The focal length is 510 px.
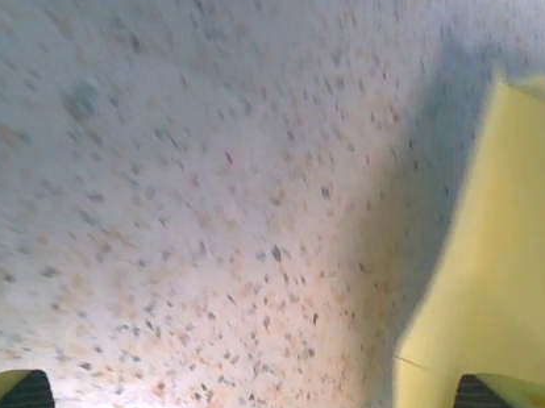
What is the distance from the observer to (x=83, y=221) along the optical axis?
0.122 meters

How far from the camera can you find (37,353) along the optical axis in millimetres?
119

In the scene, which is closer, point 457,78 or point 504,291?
point 504,291

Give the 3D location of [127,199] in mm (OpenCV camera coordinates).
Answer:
(-37, -1, 128)

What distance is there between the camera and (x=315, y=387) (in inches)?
6.92

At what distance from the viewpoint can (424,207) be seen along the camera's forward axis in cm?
19.9

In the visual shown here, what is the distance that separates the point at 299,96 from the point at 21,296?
3.74 inches

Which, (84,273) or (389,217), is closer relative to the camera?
(84,273)

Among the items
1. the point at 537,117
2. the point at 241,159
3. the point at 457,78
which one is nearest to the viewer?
the point at 241,159

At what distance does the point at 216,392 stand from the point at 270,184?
64mm

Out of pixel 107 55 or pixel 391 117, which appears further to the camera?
pixel 391 117

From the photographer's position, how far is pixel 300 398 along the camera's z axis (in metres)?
0.172

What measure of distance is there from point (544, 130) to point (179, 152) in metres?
0.120

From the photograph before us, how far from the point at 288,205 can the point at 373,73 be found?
55mm

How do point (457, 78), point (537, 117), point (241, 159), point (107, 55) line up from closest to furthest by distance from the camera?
point (107, 55) → point (241, 159) → point (537, 117) → point (457, 78)

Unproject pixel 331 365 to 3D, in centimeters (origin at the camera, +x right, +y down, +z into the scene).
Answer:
(2.0, 5.6, 17.9)

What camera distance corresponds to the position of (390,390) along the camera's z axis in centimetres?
20.1

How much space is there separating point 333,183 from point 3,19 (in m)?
0.105

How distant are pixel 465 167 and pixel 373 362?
8.7cm

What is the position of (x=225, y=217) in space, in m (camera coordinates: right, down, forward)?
(-0.013, 0.004, 0.146)

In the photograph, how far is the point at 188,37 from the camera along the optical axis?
13.3cm

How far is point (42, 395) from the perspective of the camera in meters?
0.089

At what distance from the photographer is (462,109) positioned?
20.6 centimetres
